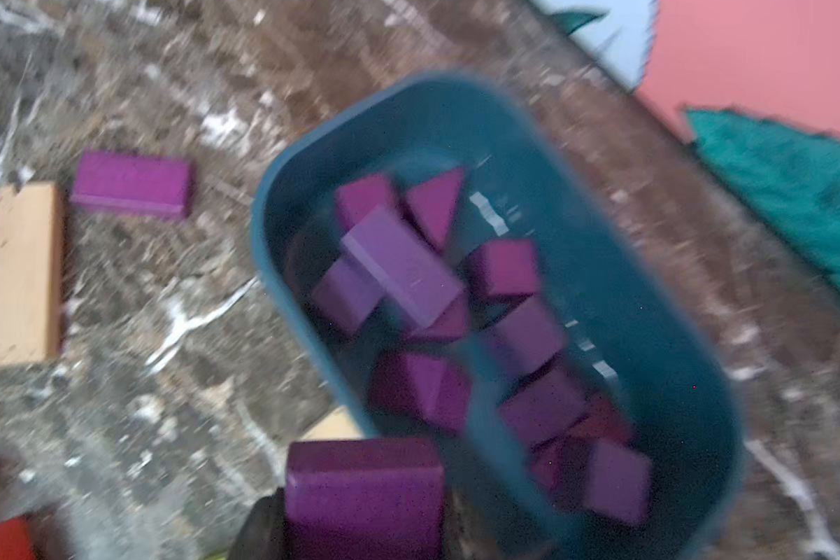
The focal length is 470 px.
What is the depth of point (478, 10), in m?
0.360
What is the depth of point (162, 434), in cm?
24.2
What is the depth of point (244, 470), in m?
0.243
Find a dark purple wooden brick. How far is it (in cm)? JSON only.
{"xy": [382, 243], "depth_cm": 24.2}
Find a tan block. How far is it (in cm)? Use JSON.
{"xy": [23, 302], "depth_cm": 23.5}
